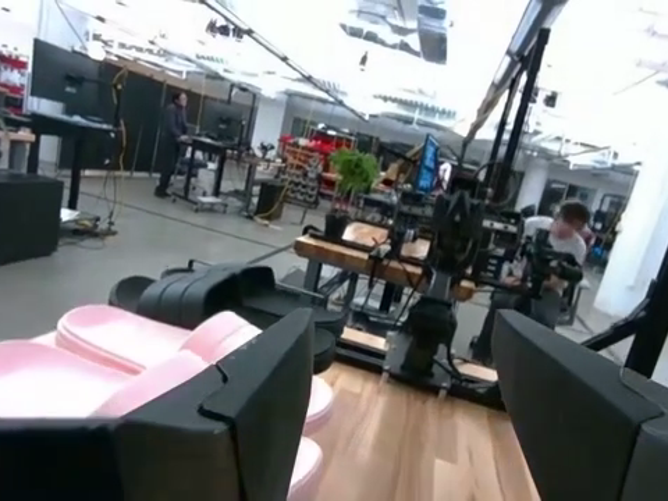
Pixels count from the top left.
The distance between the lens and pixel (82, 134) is 14.1 feet.
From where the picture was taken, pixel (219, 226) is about 18.3 feet away.
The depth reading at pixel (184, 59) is 19.0 feet.
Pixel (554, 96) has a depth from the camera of 15.7 feet.
